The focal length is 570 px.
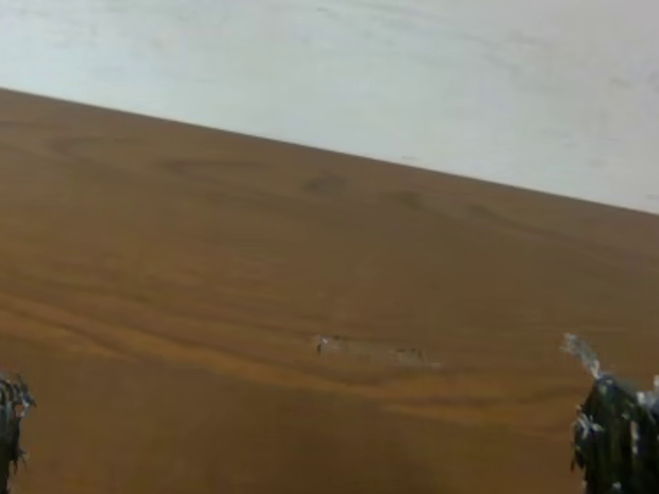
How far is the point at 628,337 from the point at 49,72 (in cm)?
59.3

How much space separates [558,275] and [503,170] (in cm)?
17.1

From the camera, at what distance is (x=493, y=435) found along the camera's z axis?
0.331 meters

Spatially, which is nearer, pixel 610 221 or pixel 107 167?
pixel 107 167

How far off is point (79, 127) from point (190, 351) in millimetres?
324

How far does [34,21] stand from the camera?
54.7cm

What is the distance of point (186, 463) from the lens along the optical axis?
27.2 cm

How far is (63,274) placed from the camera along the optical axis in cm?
36.3

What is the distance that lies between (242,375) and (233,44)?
1.203ft

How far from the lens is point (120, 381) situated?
30.2cm

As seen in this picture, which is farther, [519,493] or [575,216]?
[575,216]

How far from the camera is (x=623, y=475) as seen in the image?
8.2 cm

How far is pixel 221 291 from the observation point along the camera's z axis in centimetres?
38.3

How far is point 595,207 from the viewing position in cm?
63.9

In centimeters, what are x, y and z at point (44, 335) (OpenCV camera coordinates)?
(-16.4, 5.1, 31.7)

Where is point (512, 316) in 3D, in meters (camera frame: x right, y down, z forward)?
(0.134, 0.051, 0.433)

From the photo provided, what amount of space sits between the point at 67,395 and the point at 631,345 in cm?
38.5

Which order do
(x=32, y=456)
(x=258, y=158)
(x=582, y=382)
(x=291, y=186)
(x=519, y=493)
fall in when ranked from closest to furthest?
1. (x=32, y=456)
2. (x=519, y=493)
3. (x=582, y=382)
4. (x=291, y=186)
5. (x=258, y=158)

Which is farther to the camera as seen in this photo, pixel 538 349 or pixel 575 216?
pixel 575 216

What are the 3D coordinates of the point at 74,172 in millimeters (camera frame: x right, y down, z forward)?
(-221, -64, 472)

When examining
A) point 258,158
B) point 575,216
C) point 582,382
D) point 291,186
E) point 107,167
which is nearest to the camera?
point 582,382

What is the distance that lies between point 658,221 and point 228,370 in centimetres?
52.8

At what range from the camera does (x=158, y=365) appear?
31.8cm
